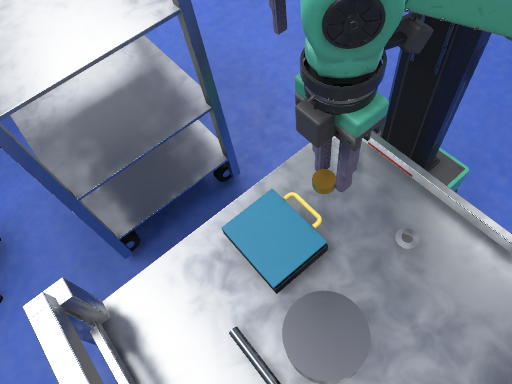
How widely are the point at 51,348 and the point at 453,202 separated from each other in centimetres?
61.0

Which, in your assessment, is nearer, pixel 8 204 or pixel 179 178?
pixel 179 178

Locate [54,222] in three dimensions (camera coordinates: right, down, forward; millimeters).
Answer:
(-894, 135, 1775)

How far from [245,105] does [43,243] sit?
111.4cm

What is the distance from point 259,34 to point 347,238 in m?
1.857

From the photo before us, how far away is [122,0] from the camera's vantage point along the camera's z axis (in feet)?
3.517

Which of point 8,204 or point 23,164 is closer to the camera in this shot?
point 23,164

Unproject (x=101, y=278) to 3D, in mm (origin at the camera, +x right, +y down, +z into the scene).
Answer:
(-623, 349, 1612)

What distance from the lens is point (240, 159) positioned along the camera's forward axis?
5.983 feet

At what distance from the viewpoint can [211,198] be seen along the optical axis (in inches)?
68.42

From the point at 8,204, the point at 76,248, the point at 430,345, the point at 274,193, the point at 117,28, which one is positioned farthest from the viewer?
the point at 8,204

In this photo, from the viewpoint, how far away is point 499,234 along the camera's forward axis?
60.4 cm

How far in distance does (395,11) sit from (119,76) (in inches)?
54.63

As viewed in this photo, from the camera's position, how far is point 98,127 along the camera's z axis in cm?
135.7

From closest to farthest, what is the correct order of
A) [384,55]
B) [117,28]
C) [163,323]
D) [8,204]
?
1. [384,55]
2. [163,323]
3. [117,28]
4. [8,204]

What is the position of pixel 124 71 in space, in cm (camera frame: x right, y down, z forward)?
(-48.8, -44.7, 148.4)

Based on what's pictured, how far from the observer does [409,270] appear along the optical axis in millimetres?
616

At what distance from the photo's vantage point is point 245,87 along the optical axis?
2048 millimetres

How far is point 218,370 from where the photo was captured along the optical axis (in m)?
0.578

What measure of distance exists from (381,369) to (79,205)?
1.012 m

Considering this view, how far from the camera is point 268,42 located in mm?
2198

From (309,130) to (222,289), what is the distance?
0.363m
